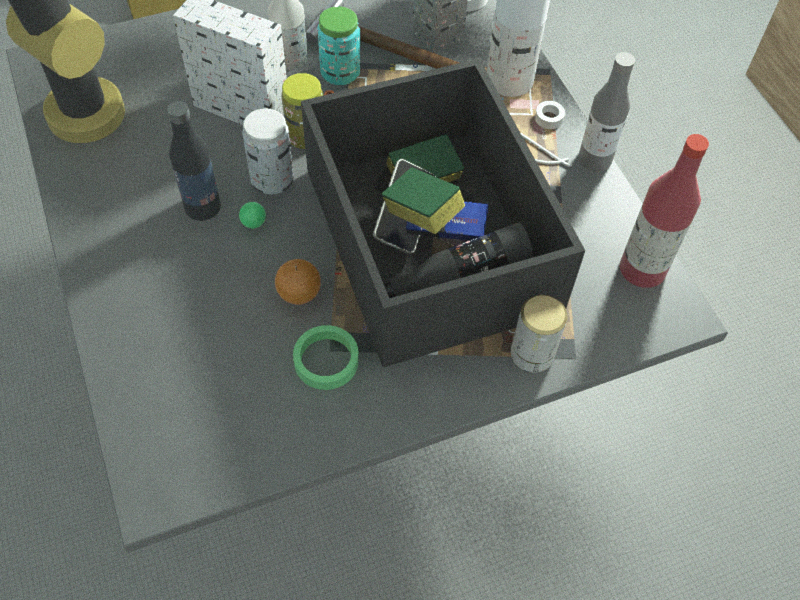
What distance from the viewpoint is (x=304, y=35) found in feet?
5.527

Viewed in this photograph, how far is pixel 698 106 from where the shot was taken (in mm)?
2674

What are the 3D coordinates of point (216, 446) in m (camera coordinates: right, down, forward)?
(-0.261, 0.208, 1.326)

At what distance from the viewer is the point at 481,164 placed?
5.273 ft

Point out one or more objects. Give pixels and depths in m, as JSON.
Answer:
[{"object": "jar", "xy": [339, 45], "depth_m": 1.618}, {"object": "ball", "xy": [252, 215], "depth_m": 1.497}]

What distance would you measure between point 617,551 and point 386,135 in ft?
3.381

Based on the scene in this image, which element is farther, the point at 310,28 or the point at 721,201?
the point at 721,201

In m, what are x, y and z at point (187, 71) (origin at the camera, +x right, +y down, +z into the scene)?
(-0.364, -0.392, 1.598)

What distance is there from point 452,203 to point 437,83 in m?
0.254

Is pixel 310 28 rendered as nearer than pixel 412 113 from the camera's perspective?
No

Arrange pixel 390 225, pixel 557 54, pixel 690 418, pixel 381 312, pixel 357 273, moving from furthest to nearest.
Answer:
pixel 557 54
pixel 690 418
pixel 390 225
pixel 357 273
pixel 381 312

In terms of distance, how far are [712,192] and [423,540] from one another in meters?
1.240

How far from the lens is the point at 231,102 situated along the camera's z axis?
63.43 inches

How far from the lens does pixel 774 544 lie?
199.6cm

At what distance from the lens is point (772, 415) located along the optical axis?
2159 millimetres

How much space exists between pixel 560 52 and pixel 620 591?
1.585 meters

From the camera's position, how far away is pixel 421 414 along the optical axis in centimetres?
135.9

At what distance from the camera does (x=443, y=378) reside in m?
1.392
